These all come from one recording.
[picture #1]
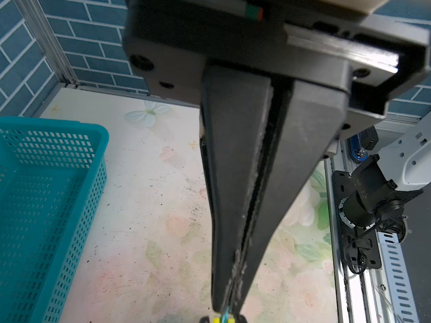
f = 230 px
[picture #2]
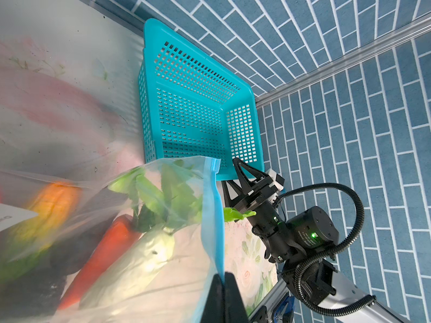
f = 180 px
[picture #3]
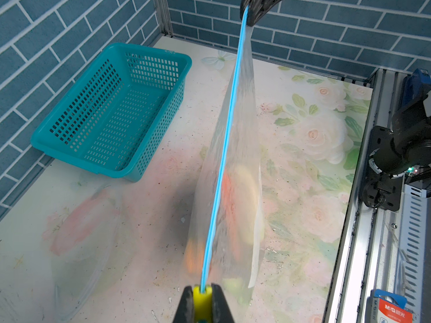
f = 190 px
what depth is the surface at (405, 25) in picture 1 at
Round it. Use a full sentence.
The surface at (405, 25) in picture 1 has a depth from the camera of 3 in.
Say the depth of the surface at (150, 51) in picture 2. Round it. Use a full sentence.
From the lens, the surface at (150, 51) in picture 2 is about 13 in away.
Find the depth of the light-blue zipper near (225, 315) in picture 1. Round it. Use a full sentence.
Measured from the camera, the light-blue zipper near (225, 315) in picture 1 is 3 in away.
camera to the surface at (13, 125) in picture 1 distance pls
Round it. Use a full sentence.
Seen from the camera, the surface at (13, 125) in picture 1 lies at a depth of 17 in.
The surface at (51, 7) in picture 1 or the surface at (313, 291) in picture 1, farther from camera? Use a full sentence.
Depth comparison of the surface at (51, 7) in picture 1 and the surface at (313, 291) in picture 1: the farther is the surface at (51, 7) in picture 1.
